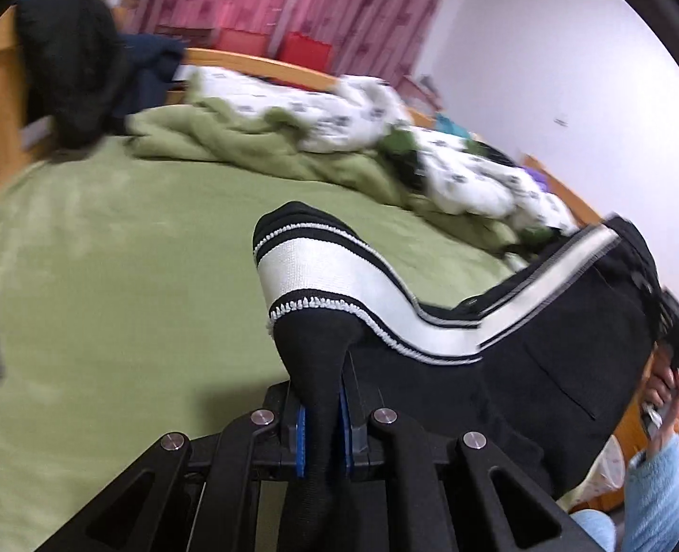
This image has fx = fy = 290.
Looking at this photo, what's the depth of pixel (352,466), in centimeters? 6.2 centimeters from the camera.
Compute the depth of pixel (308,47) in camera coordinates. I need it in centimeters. Roughly 159.3 centimeters from the viewpoint.
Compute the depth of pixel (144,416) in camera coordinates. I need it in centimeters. It's about 19.9 centimeters away.
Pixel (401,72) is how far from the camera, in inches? Roughly 82.0 inches from the viewpoint.
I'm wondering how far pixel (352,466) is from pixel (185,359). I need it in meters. They're about 0.261 meters apart.
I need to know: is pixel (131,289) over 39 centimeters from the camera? no
